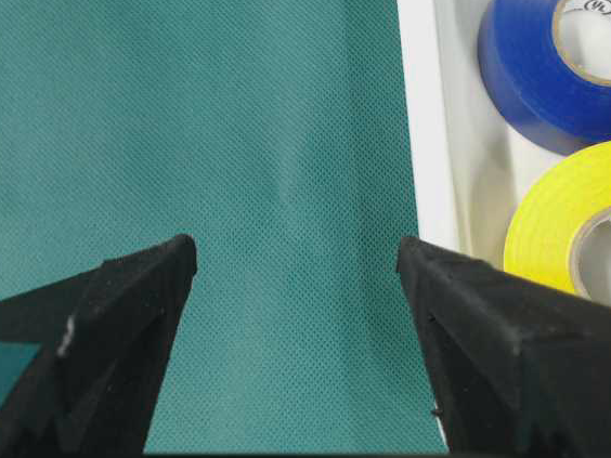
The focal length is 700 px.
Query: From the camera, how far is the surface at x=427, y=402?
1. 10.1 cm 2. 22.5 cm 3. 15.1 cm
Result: 2. 22.5 cm
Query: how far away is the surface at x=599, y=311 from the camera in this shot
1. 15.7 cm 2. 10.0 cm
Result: 2. 10.0 cm
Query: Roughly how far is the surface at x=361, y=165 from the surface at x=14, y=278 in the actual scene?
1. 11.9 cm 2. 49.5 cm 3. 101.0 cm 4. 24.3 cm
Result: 1. 11.9 cm
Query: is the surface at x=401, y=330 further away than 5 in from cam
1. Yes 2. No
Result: 1. Yes
